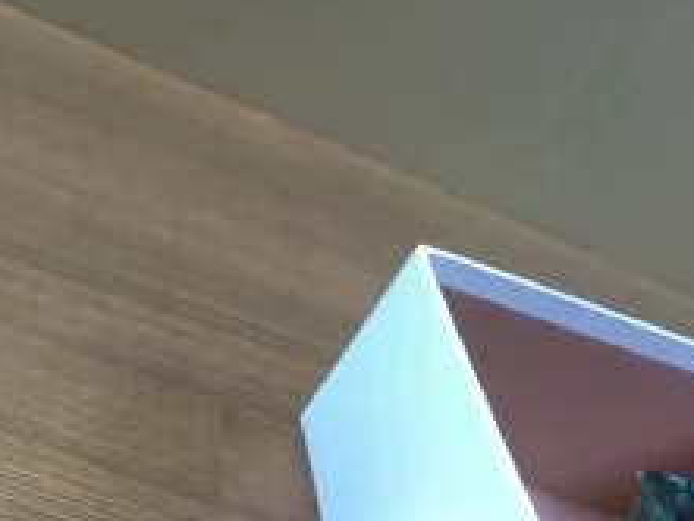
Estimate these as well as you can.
Q1. distance camera the surface at (381, 211)
Give it in metres. Round it.
A1. 0.60 m.

Q2. Find the distance between the surface at (139, 450) and the camera. Give it in metres. Round it.
A2. Roughly 0.35 m from the viewpoint.

Q3. how far is the surface at (36, 434) from the surface at (318, 271) in real life
Give it in metres. Round it.
A3. Around 0.21 m, point to point.

Q4. Please report the distance between the lens and the surface at (318, 271). Give it in metres. Round it.
A4. Looks like 0.51 m.

Q5. If I'm looking through this camera, how far away is the surface at (36, 434), in metres? Round it.
A5. The surface at (36, 434) sits about 0.33 m away.

Q6. What is the depth value of the surface at (227, 23), in metres? Round it.
A6. Roughly 0.60 m from the viewpoint.

